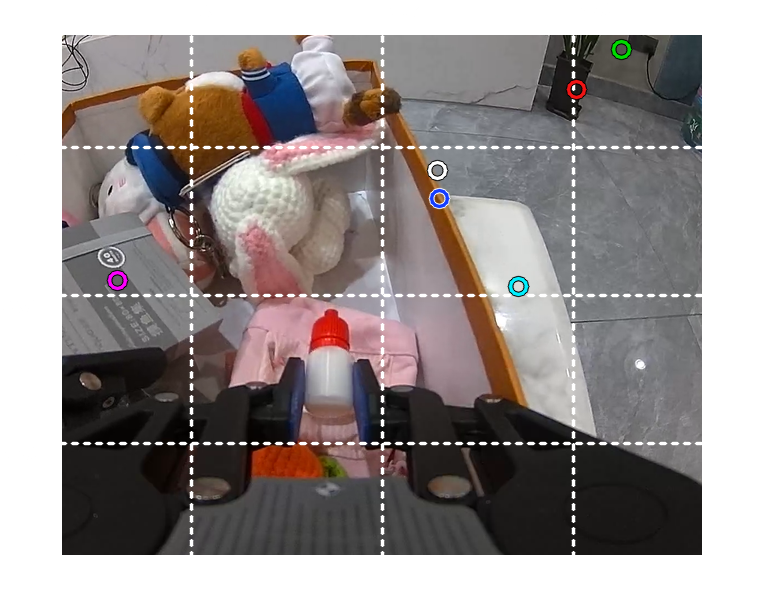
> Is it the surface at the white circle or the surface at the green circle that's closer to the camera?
The surface at the white circle
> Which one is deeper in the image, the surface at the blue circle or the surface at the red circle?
The surface at the red circle
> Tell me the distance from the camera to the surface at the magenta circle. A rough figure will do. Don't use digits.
Fifteen centimetres
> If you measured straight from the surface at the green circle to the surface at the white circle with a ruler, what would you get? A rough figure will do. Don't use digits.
One hundred eighteen centimetres
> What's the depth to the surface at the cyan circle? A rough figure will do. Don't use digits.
Twenty-eight centimetres
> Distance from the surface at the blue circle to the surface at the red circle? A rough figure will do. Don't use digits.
One hundred forty-three centimetres
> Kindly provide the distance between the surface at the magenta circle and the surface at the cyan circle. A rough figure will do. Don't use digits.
Twenty-five centimetres
